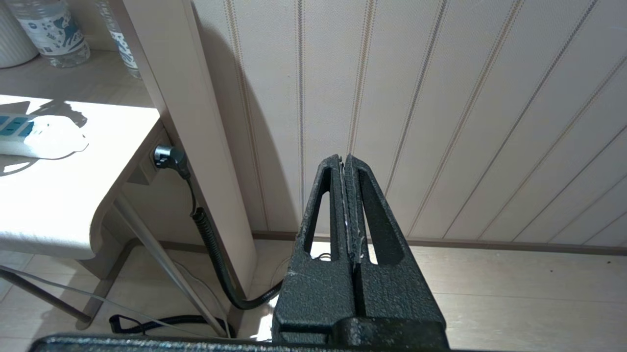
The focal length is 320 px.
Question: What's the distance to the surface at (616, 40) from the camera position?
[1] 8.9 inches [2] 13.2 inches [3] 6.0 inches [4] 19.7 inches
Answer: [4]

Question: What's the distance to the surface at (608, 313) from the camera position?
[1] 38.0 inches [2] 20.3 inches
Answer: [1]

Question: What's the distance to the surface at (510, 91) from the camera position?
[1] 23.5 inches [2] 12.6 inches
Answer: [1]

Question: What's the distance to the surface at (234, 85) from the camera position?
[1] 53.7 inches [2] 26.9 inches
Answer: [2]

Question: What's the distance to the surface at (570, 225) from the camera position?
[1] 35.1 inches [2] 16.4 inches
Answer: [1]

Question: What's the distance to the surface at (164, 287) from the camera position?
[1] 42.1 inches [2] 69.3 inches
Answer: [1]

